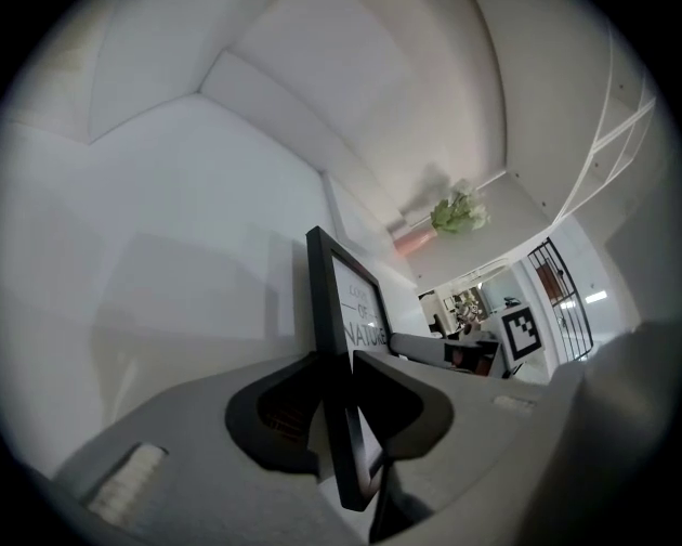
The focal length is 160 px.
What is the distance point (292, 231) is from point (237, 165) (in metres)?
0.099

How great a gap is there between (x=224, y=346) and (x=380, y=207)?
0.473 metres

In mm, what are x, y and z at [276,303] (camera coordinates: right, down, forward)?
(-47, 23, 115)

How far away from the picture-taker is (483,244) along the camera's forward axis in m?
0.411

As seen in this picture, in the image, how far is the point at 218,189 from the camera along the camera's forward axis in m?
0.112

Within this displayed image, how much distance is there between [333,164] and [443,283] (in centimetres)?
46.1

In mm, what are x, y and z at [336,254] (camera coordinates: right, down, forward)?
(-4, -16, 137)

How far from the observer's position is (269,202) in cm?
15.8

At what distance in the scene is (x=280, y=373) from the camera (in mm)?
74

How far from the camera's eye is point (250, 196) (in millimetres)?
140

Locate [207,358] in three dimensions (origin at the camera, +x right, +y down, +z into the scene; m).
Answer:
(-0.069, 0.044, 0.065)

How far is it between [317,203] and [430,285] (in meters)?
0.440

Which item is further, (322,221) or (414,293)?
(414,293)

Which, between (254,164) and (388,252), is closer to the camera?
(254,164)

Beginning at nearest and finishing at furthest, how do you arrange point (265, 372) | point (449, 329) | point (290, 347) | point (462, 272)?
point (265, 372) < point (290, 347) < point (462, 272) < point (449, 329)

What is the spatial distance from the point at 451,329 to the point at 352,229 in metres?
1.462

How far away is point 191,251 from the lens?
0.080 metres

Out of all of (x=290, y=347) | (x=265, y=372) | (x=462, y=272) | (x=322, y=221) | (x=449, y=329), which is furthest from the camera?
(x=449, y=329)

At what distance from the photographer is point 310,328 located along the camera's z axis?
0.421 ft

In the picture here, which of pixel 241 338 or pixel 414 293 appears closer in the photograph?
pixel 241 338

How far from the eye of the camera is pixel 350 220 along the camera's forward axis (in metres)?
0.280

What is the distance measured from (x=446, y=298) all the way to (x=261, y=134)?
1.797 meters

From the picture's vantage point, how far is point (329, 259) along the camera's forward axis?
0.125 m
